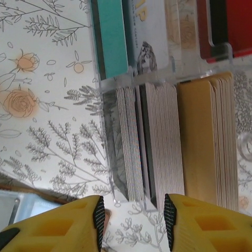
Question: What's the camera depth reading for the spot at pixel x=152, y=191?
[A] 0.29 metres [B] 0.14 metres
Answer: [B] 0.14 metres

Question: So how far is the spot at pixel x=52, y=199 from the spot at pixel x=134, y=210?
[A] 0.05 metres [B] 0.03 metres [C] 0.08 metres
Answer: [C] 0.08 metres

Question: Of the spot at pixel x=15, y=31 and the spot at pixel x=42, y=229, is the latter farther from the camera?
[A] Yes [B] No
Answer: [B] No

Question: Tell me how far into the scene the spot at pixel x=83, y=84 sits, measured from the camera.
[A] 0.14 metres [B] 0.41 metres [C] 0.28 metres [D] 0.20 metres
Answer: [D] 0.20 metres

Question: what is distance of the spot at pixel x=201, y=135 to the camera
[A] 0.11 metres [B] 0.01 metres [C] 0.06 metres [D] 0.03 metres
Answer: [A] 0.11 metres

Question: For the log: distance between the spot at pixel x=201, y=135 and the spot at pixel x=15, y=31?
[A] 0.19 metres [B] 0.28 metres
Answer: [A] 0.19 metres

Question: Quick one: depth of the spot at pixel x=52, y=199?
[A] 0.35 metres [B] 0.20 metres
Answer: [B] 0.20 metres

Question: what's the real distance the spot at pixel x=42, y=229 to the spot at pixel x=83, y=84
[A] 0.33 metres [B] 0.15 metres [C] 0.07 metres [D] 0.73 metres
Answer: [B] 0.15 metres

